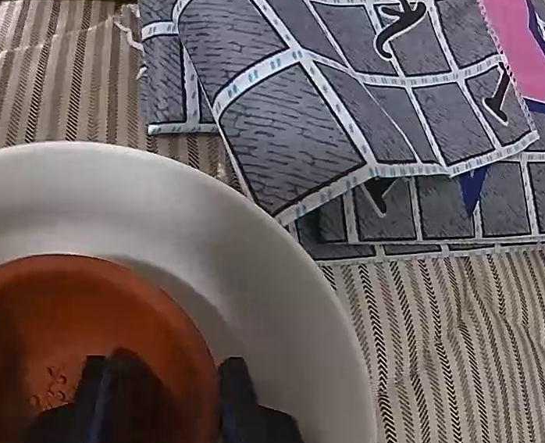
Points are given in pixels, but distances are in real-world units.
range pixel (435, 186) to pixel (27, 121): 17.4 centimeters
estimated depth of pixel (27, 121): 16.7 centimeters
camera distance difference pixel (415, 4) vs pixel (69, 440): 13.8 centimeters
